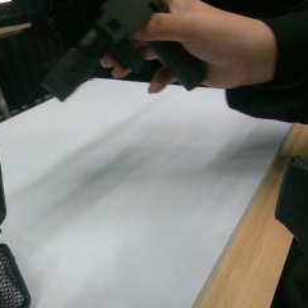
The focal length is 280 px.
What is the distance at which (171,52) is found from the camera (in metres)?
0.261

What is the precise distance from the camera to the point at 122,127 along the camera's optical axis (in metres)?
0.475

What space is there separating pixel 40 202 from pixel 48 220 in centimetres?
3.7

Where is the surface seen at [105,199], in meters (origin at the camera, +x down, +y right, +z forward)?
(0.052, -0.056, 0.316)

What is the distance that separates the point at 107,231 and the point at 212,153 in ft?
0.601

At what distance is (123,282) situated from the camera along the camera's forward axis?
224 mm

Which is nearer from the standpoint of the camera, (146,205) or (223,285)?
(223,285)

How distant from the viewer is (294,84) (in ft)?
0.947

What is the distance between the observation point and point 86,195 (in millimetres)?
322

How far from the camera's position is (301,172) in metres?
0.086

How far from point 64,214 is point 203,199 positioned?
151 millimetres

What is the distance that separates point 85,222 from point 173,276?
108 millimetres

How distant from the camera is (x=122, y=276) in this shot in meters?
0.229

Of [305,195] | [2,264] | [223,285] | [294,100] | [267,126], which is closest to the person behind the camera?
[305,195]

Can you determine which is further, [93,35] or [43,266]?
[43,266]

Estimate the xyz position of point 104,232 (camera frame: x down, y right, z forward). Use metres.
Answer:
(0.078, -0.049, 0.271)

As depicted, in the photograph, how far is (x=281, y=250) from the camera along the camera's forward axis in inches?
9.95
